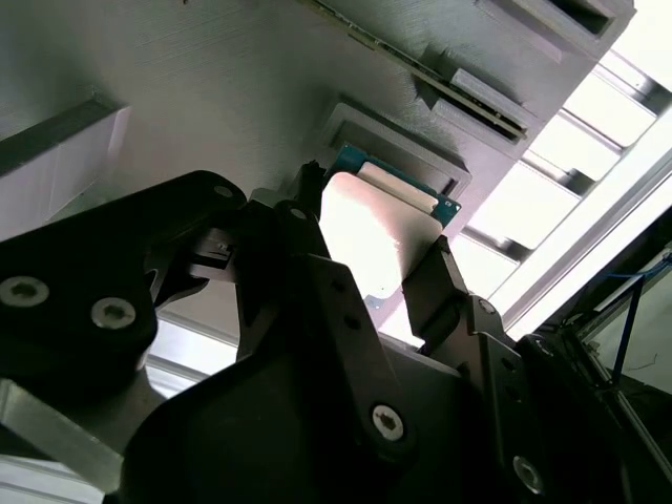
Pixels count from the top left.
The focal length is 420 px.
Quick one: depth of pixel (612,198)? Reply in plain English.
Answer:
Measured from the camera, pixel (612,198) is 7.0 inches away.
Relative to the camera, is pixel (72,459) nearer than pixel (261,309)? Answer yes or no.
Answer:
Yes.
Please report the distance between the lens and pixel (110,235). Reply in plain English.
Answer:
Seen from the camera, pixel (110,235) lies at a depth of 3.3 inches.
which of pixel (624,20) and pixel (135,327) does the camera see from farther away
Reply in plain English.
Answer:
When pixel (624,20) and pixel (135,327) are compared by camera distance, the farther is pixel (624,20).
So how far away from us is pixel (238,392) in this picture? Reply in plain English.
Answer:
From the look of it, pixel (238,392) is 2.6 inches from the camera.
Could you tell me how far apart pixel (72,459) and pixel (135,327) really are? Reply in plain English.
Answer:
The distance of pixel (72,459) from pixel (135,327) is about 0.8 inches.
